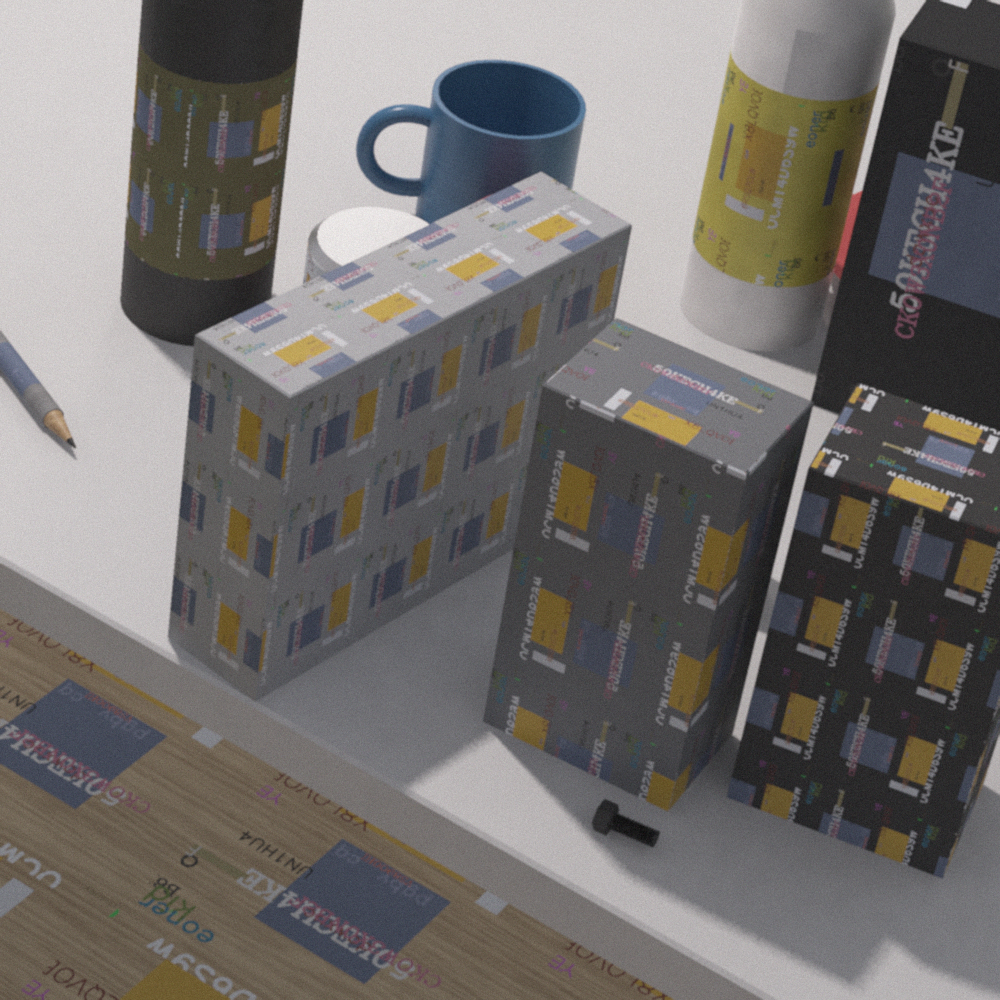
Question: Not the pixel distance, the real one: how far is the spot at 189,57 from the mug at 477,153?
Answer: 0.21 metres.

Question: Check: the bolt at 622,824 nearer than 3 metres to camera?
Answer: Yes.

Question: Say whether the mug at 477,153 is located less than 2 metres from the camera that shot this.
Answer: Yes.

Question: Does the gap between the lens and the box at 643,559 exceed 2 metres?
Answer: No.

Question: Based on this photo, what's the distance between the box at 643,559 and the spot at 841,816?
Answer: 0.15 metres.

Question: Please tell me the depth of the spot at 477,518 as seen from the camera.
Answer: 1.36 metres.

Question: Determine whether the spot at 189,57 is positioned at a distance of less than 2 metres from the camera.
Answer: Yes.

